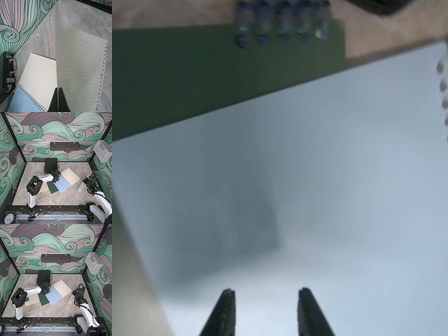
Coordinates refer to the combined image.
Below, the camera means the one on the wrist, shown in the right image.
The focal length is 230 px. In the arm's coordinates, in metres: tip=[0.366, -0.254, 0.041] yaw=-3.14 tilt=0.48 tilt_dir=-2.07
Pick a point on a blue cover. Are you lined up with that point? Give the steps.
Blue cover: pixel (332, 189)
Spot straight below the gripper: (257, 272)
Error right in the picture ≈ 0.040 m
Error up in the picture ≈ 0.038 m
Picture right, in the arm's axes = (cos(yaw), sin(yaw)) = (cos(-3.14), sin(-3.14)) = (-1.000, -0.002)
Picture up, in the arm's axes = (-sin(yaw), cos(yaw)) = (0.002, -1.000)
Move = error right × picture right + error up × picture up = 0.040 × (-1.000, -0.002) + 0.038 × (0.002, -1.000) = (-0.040, -0.038) m
Target = tip + move = (0.366, -0.254) + (-0.040, -0.038) = (0.326, -0.292) m
Length of the move = √((-0.040)² + (-0.038)²) = 0.055 m
Lined up (within 0.02 m)? 0.055 ≥ 0.02, so no
